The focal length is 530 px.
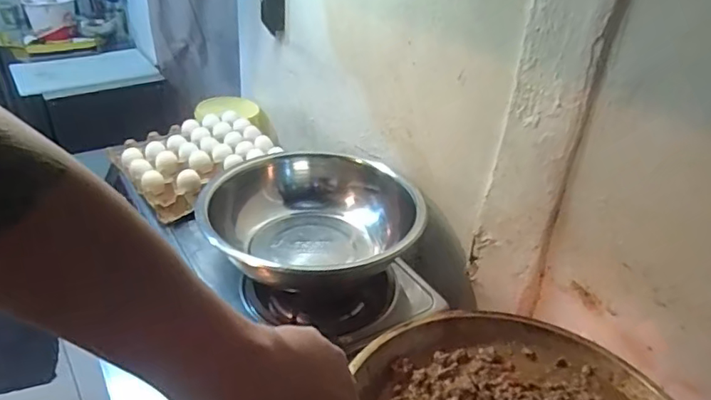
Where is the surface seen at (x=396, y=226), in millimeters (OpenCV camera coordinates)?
(66, 43, 847)

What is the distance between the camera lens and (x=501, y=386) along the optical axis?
1.887 feet

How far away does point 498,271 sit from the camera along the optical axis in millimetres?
773

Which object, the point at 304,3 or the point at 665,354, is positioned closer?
the point at 665,354

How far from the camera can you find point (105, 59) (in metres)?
2.030

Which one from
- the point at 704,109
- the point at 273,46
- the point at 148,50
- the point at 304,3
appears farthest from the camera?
the point at 148,50

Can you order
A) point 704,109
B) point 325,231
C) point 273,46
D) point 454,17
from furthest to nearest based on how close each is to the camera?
point 273,46 → point 325,231 → point 454,17 → point 704,109

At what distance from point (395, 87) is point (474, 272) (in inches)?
13.11

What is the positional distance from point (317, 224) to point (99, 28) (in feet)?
5.210

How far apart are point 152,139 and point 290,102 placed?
325mm

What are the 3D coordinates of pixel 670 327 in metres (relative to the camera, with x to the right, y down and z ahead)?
(0.356, 0.144, 0.596)

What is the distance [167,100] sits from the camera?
1799mm

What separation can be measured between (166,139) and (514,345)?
777mm

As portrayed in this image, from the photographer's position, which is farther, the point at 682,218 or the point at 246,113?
the point at 246,113

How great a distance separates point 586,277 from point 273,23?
32.56 inches

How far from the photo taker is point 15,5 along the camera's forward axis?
2.349m

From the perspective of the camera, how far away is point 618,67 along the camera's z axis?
54.9 cm

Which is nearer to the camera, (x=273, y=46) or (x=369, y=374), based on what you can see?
(x=369, y=374)

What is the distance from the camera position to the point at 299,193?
2.953ft

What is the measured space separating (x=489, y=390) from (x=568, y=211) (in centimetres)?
23.9

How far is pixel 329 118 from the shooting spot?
114.2 cm

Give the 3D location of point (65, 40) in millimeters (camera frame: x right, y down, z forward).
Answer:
(-1118, -613, 2032)

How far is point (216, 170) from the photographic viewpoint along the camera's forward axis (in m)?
1.000
